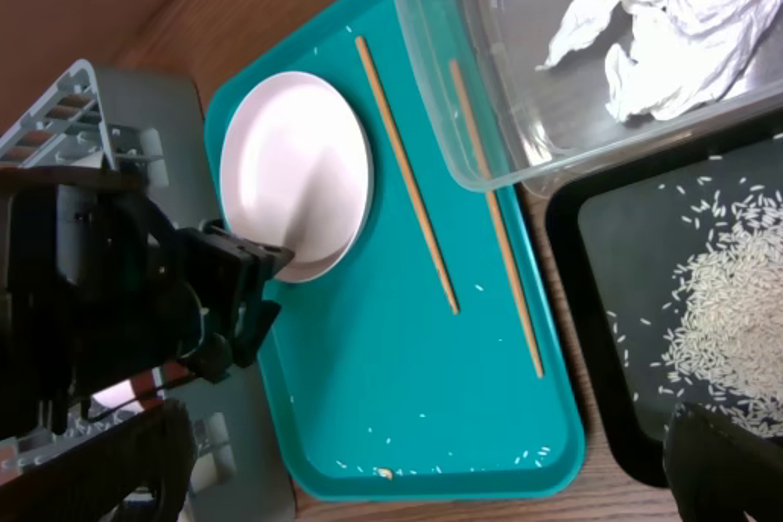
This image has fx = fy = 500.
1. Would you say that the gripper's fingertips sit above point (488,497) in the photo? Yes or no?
yes
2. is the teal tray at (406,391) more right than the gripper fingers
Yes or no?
no
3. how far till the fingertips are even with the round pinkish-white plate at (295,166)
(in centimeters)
37.8
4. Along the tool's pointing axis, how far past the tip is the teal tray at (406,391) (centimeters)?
25.6
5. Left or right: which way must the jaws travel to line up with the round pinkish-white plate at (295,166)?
left
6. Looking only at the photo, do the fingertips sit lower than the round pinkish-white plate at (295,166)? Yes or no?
yes
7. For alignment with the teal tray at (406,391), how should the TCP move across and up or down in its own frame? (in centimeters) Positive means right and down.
(-1.9, 21.3)
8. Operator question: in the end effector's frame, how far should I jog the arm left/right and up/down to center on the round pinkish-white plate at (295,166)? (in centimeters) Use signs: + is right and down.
(-12.6, 5.3)
